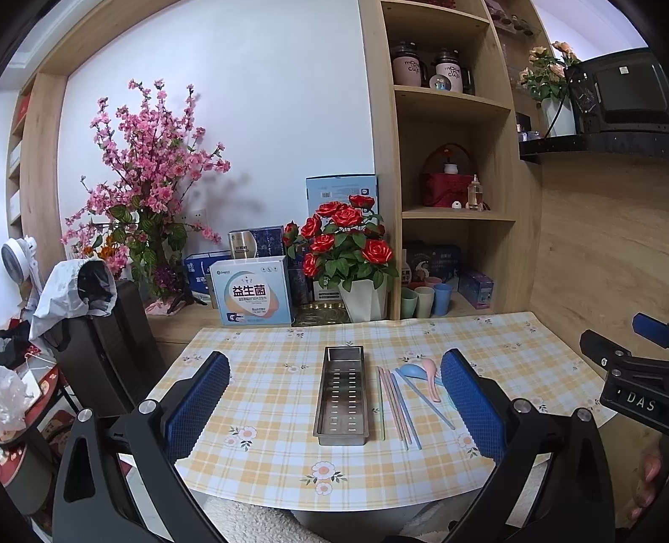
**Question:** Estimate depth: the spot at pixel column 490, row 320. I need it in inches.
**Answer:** 30.2in

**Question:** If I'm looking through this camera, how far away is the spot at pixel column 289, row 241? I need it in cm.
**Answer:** 82.4cm

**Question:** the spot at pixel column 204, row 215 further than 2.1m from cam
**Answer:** no

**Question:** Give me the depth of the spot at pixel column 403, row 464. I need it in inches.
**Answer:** 13.5in

